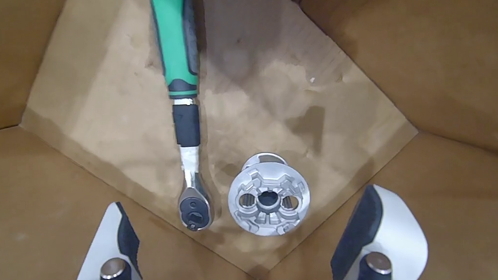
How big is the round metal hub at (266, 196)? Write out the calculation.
Actual size ~ 5.7 cm
Edges: (238, 175), (300, 222)
Apparent size = sqrt((300 - 238)**2 + (222 - 175)**2) = 78 px
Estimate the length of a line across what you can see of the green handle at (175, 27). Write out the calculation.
Actual size ~ 2.7 cm
Edges: (155, 31), (194, 25)
Apparent size = sqrt((194 - 155)**2 + (31 - 25)**2) = 39 px
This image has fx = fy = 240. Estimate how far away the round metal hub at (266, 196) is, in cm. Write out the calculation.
Distance from the camera = focal length * actual size / apparent size = 240 * 5.7 / 78 = 17.5 cm
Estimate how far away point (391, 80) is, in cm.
15.6
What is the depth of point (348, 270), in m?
0.083
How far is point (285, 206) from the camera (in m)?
0.172
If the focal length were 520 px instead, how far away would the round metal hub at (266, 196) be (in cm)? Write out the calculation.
Distance from the camera = focal length * actual size / apparent size = 520 * 5.7 / 78 = 38.0 cm
